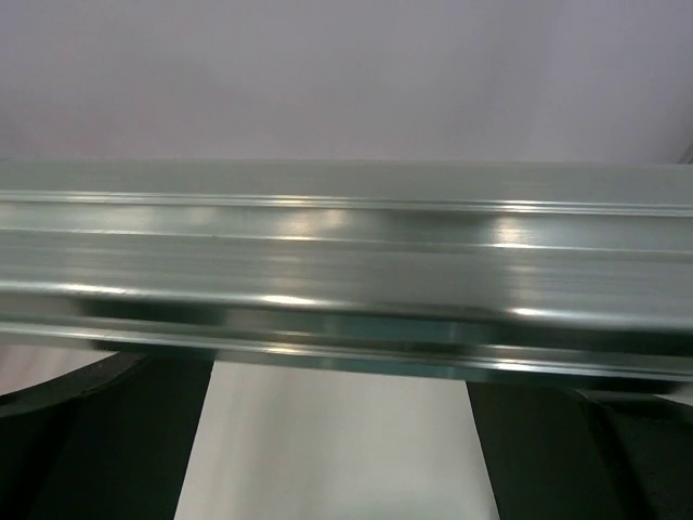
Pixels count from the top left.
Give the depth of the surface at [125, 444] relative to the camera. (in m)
0.087 m.
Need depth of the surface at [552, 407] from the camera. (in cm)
8.4 cm.
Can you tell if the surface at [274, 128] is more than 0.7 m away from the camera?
No.
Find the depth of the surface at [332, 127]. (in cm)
45.1 cm.
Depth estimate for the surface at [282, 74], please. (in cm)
40.2 cm.
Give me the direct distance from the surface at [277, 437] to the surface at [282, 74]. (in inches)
16.5 in.
